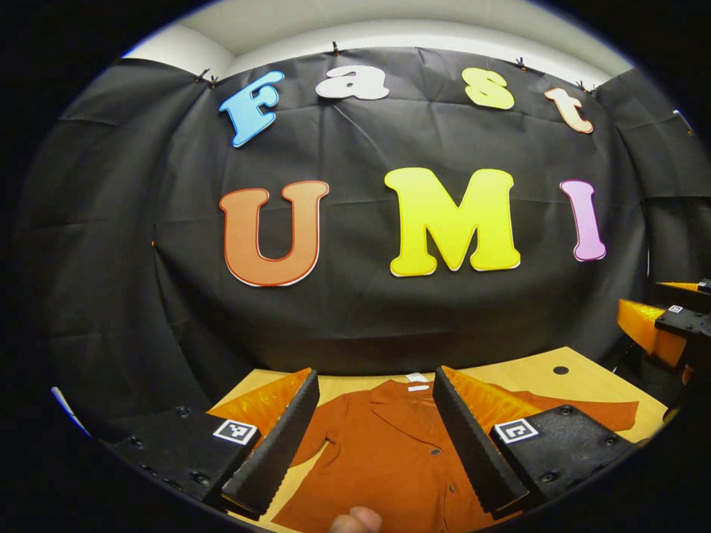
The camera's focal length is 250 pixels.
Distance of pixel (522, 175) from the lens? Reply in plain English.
It's about 491 millimeters away.

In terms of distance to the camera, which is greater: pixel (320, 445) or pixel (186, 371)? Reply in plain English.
That would be pixel (186, 371).

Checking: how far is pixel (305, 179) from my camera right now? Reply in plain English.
About 563 millimeters.

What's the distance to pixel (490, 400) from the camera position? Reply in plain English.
Somewhere near 85 millimeters.

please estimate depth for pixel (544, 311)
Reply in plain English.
It's 501 millimeters away.

